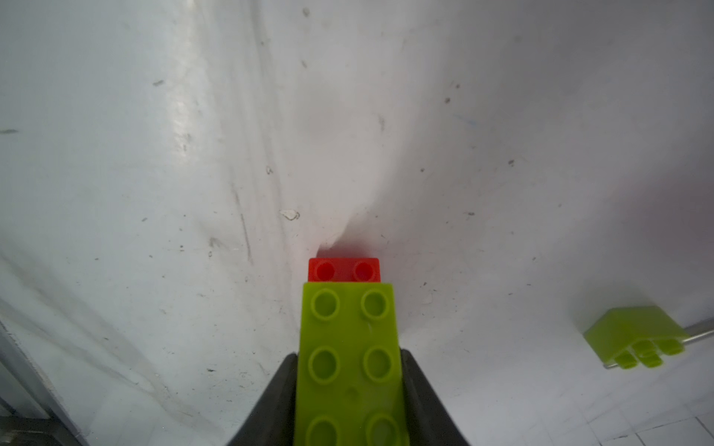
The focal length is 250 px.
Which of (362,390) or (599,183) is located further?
(599,183)

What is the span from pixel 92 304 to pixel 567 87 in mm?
229

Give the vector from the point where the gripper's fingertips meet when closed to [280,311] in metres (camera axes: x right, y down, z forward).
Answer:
(-0.040, -0.003, 0.050)

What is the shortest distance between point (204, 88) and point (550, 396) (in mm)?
370

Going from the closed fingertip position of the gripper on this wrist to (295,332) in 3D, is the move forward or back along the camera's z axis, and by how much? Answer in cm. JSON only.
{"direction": "forward", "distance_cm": 6.6}

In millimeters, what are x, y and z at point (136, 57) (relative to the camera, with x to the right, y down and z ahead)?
(-58, -43, 69)

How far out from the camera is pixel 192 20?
0.07 metres

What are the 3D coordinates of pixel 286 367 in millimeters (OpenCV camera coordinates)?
(-20, 45, 83)

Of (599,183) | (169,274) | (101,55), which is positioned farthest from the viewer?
(169,274)

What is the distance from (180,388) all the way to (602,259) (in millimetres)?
303

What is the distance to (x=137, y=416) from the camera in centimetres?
24.5

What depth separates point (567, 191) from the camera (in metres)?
0.10

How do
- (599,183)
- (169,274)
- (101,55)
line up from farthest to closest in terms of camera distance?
(169,274), (599,183), (101,55)

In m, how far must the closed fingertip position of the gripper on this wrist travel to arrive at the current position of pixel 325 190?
0.06

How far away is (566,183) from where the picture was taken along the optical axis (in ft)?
0.33

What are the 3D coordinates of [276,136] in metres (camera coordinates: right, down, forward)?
(-0.024, -0.027, 0.083)

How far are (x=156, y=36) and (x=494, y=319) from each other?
0.20 meters

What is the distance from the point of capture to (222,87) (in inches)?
2.92

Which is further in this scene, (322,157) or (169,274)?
(169,274)

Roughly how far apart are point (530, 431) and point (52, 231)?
0.51 metres

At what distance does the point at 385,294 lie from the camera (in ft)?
0.27

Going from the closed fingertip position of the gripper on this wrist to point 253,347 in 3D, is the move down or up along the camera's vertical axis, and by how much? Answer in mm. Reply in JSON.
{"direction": "down", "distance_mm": 28}

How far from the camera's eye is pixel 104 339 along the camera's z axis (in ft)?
0.51

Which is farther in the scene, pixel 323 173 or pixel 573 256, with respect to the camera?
pixel 573 256

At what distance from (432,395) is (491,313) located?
0.11 meters

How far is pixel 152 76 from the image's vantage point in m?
0.07

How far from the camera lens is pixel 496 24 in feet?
0.22
